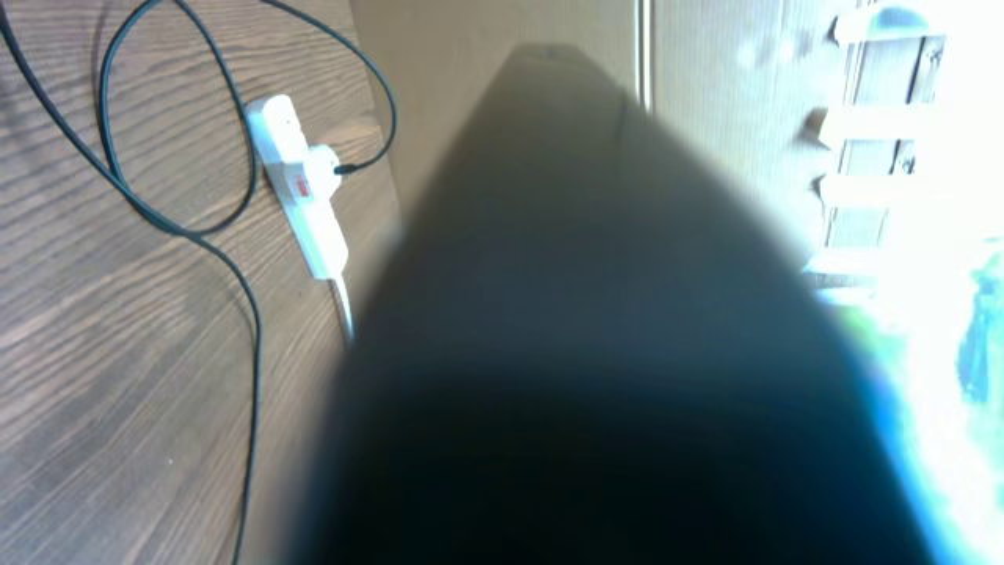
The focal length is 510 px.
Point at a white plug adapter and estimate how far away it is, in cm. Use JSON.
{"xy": [301, 165], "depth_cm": 50.7}
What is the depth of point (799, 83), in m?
0.773
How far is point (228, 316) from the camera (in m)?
0.447
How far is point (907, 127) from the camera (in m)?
0.788
